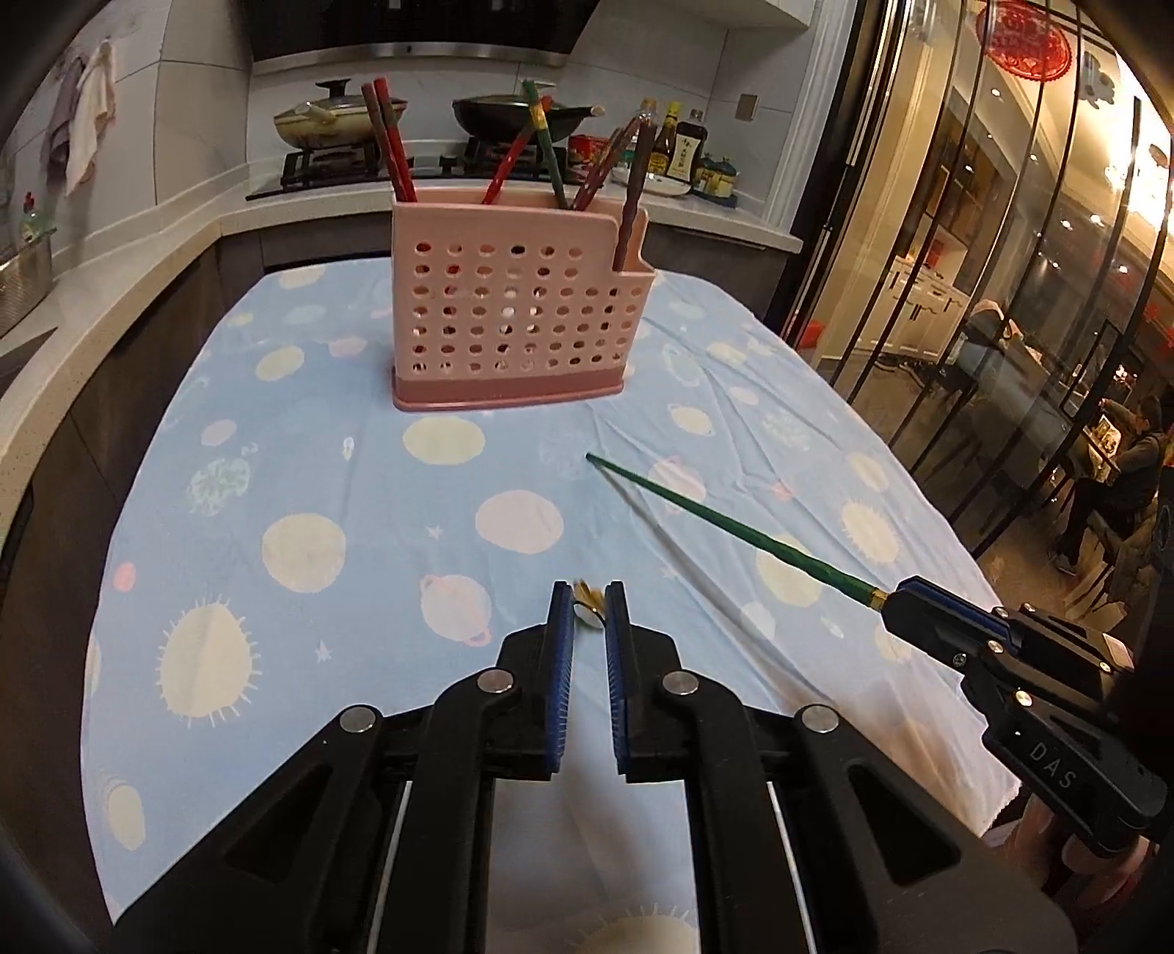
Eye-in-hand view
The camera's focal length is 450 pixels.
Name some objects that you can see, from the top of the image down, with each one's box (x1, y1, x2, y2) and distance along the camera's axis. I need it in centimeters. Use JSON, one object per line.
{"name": "black frying pan", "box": [453, 94, 594, 144], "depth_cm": 74.8}
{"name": "sauce bottle", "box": [648, 101, 681, 175], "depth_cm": 103.4}
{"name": "sauce bottle", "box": [666, 109, 707, 184], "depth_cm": 96.3}
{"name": "red chopstick", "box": [572, 116, 640, 211], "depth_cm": 27.4}
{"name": "gas stove", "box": [246, 139, 566, 200], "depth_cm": 67.6}
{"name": "white plate", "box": [611, 167, 690, 197], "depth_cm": 90.0}
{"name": "pink plastic basket", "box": [393, 187, 655, 410], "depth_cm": 27.1}

